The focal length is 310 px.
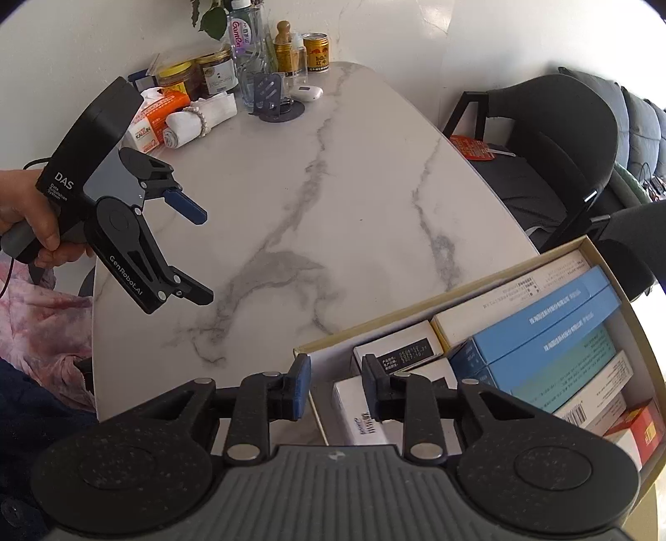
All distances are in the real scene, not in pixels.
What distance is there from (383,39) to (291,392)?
3.198 ft

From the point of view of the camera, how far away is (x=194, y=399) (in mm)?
75

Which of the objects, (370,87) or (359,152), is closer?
(359,152)

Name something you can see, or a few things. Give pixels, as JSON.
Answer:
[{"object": "carton", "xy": [643, 341]}, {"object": "white box", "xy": [358, 410]}]

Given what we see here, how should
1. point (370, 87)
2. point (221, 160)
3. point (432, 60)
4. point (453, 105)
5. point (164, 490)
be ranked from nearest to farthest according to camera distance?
point (164, 490) → point (221, 160) → point (370, 87) → point (432, 60) → point (453, 105)

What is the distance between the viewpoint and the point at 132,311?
1.136ft

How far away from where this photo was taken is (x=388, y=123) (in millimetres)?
434

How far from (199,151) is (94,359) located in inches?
14.70

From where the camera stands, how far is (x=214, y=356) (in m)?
0.309

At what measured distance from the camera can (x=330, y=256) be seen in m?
0.343

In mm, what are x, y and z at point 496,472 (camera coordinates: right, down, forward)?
(31, 35, 46)

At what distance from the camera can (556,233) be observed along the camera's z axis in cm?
64.6

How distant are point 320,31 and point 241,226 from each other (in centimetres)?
62.6

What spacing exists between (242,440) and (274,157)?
43.9cm

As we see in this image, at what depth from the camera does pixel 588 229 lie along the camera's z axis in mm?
629

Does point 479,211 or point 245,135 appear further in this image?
point 245,135

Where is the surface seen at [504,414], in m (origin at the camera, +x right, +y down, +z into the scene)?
(0.047, 0.035, 0.073)

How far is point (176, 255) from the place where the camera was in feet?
1.224
